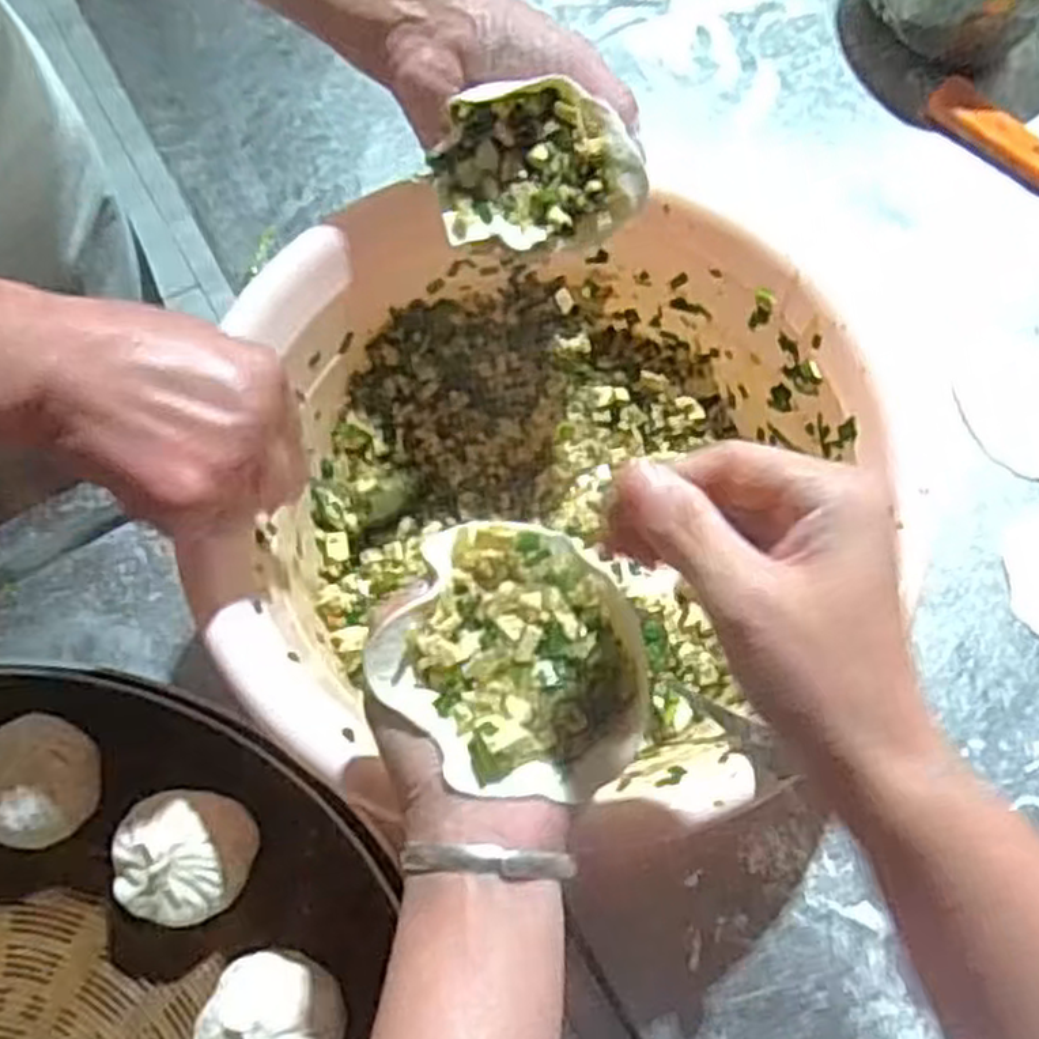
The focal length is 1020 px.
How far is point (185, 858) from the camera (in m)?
0.48
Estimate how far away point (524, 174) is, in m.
0.46
